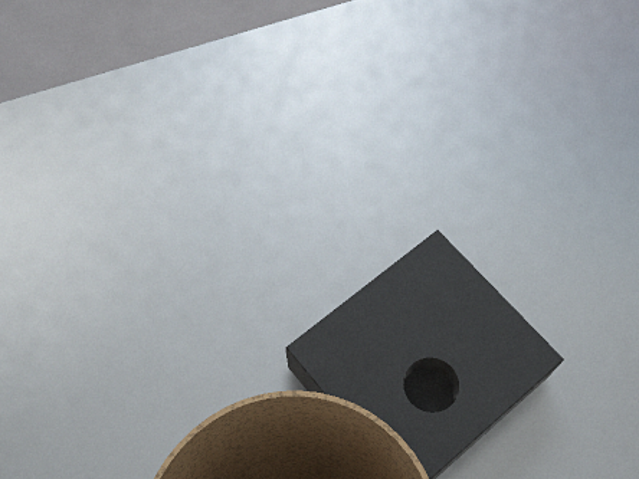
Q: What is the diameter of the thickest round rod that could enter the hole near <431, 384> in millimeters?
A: 18 millimetres
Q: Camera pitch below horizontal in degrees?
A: 65 degrees
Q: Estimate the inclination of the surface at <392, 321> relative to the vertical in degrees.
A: 90 degrees
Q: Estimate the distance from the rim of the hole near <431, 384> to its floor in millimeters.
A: 13 millimetres
